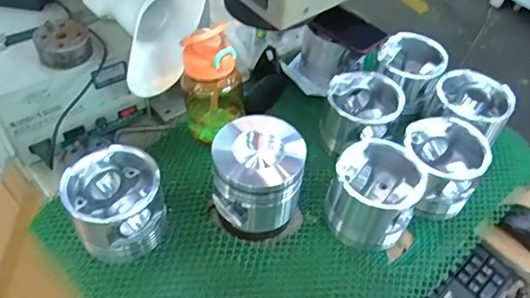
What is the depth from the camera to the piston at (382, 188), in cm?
65.4
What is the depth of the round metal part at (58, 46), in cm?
66.5
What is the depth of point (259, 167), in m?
0.57
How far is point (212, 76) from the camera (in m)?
0.69
